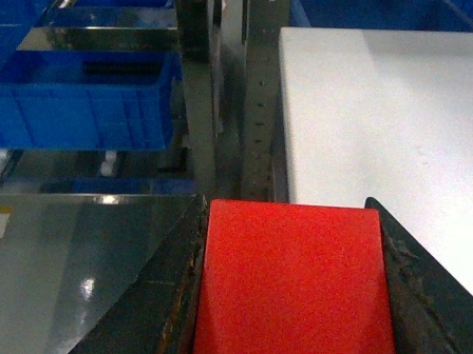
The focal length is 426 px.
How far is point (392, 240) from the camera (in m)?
0.08
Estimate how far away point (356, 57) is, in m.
0.41
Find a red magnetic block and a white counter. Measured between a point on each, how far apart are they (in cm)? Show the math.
Red magnetic block: at (292, 278), depth ≈ 7.6 cm
White counter: at (427, 125), depth ≈ 35.7 cm
Offset across the image ≈ 14.4 cm
Depth offset = 35.7 − 7.6 = 28.1 cm
Distance = √(offset across the image² + depth offset²) = √(14.4² + 28.1²) = 31.6 cm
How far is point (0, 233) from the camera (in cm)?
102.8
